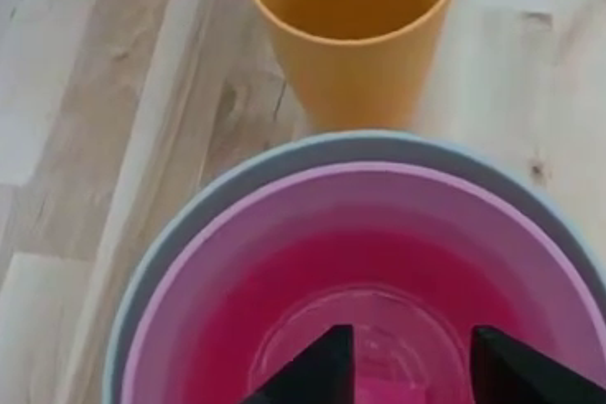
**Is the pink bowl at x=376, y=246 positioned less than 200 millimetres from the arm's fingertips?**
yep

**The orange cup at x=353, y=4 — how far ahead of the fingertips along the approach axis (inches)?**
roughly 7 inches

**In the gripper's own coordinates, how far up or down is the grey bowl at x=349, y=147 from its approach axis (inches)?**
up by 1 inch

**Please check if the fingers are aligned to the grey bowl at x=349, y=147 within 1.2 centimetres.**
nope

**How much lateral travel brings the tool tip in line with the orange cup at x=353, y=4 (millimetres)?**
left by 15 millimetres

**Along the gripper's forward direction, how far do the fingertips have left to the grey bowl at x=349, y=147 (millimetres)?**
roughly 89 millimetres

